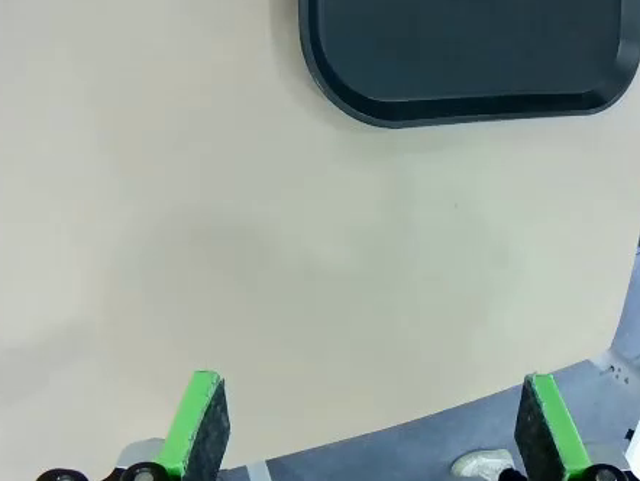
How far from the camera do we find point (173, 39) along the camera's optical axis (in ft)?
0.84

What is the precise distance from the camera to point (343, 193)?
12.55 inches

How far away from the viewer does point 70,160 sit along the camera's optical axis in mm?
262

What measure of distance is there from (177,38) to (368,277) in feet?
0.63

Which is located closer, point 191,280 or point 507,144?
point 191,280

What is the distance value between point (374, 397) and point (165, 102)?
0.26m

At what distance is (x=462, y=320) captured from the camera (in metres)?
0.39

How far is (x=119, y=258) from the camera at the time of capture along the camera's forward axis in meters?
0.29

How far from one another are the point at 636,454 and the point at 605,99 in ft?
1.89

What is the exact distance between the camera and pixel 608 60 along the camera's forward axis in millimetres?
337

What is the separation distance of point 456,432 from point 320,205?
1706 millimetres

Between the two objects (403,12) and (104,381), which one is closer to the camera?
(403,12)

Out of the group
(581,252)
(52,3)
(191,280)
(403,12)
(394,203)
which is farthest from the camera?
(581,252)

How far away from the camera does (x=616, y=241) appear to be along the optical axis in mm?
417

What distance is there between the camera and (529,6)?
30.2 centimetres

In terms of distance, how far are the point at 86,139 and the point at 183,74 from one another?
6.3 cm

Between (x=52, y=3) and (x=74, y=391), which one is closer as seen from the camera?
(x=52, y=3)

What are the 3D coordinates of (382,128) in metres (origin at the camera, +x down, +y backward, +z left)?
(-0.065, -0.297, -0.036)

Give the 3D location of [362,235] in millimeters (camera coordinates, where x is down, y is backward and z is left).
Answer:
(-3, -334, -27)

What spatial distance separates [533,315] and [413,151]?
0.19m

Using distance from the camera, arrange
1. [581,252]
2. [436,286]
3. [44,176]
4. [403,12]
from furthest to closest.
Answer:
[581,252]
[436,286]
[403,12]
[44,176]

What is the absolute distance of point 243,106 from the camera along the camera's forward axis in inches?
11.07

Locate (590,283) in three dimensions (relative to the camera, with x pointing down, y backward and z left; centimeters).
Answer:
(3.9, -42.5, -24.2)
